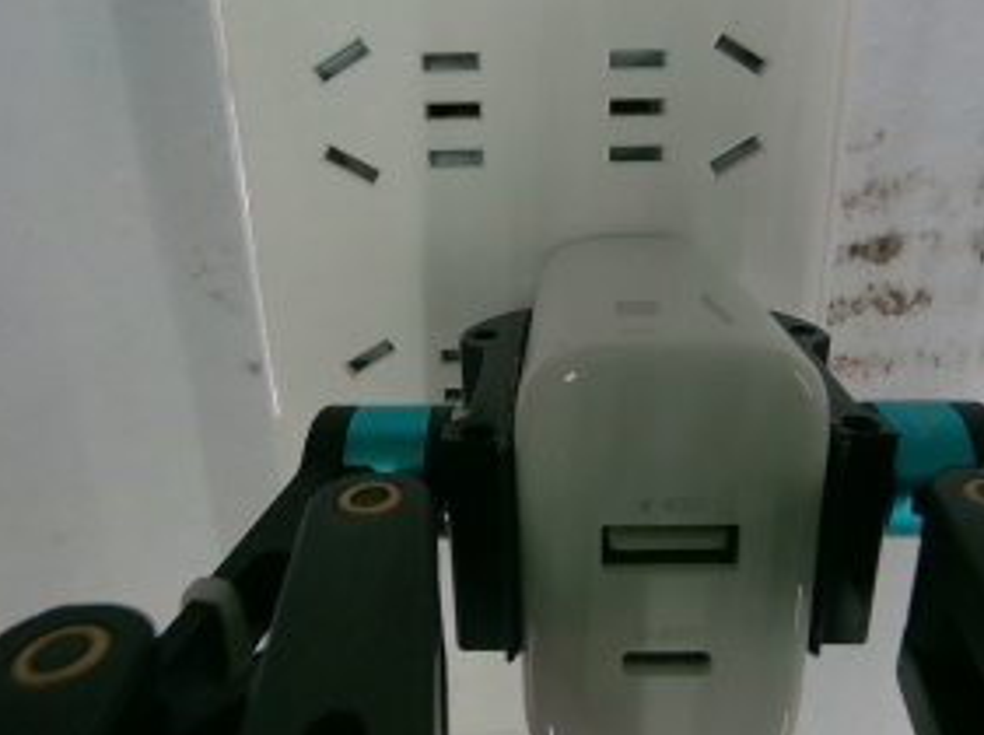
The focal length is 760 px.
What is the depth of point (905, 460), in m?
0.08
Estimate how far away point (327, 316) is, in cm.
11.2
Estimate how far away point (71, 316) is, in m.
0.14
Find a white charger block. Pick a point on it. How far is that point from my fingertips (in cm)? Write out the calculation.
Where the fingertips would meet: pixel (615, 372), depth ≈ 11.2 cm
White charger block: pixel (674, 407), depth ≈ 6.9 cm
Ahead = object depth - fingertip depth = 6.9 - 11.2 = -4.3 cm
Right of the fingertips ≈ 0.2 cm
Down from the fingertips ≈ 0.1 cm
Total distance = √(ahead² + right² + down²) = √((-4.3)² + 0.2² + 0.1²) = 4.3 cm
